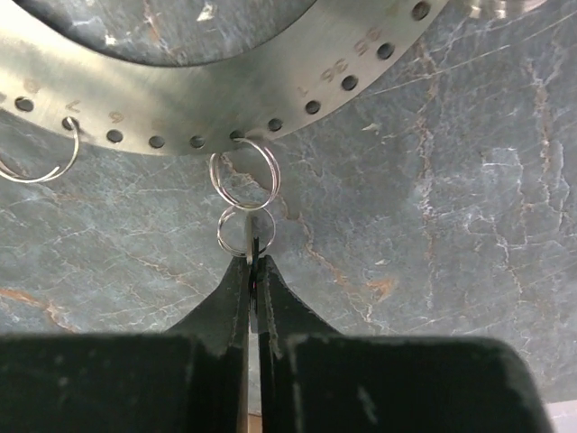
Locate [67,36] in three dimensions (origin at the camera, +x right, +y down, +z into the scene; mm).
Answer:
(-53, -43, 88)

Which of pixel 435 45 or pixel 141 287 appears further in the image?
pixel 141 287

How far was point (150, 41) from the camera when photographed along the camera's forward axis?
0.092 m

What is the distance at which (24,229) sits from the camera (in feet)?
0.427

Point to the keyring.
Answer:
[276,171]

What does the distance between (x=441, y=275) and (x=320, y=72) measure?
12.4 cm

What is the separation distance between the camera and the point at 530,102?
0.403 feet

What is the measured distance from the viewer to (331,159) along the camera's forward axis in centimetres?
12.8

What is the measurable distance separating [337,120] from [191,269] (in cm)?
8.6

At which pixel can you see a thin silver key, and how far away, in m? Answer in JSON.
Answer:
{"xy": [249, 245], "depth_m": 0.147}

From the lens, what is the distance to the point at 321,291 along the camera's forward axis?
18.5 cm

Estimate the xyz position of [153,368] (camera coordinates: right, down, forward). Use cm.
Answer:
(-1.1, 1.3, 3.2)

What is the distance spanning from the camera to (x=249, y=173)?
0.127m

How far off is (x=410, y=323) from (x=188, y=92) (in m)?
0.177

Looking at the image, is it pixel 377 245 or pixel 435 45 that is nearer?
pixel 435 45

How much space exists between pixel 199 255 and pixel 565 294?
197 mm

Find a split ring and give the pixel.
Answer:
[244,176]

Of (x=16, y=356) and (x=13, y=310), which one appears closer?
(x=16, y=356)

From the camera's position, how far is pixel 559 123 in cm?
13.1

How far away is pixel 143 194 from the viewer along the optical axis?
0.127 m
